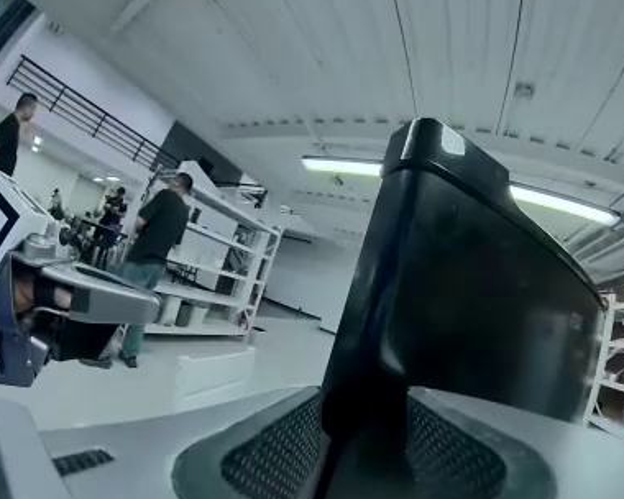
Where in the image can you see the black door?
(475,292)

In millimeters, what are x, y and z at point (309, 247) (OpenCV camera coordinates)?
(-63, -60, 5882)

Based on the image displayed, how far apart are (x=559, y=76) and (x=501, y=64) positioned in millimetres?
409

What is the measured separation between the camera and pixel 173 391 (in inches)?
72.93

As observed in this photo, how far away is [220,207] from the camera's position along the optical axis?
3.407m

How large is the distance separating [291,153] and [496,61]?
2875mm

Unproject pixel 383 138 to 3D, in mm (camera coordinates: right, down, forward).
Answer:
(661, -1094, 2247)

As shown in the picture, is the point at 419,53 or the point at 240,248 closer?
the point at 419,53

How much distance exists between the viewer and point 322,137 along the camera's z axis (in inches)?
102.33

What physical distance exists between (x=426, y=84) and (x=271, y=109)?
1760mm

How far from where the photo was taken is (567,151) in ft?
4.537

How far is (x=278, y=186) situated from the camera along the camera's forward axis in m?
4.724

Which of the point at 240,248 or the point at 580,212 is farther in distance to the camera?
the point at 240,248

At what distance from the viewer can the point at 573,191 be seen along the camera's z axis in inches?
66.98

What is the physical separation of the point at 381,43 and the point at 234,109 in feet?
6.897

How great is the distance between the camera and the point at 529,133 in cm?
150.9

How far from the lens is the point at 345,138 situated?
247.5 cm

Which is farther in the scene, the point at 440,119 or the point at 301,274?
the point at 301,274
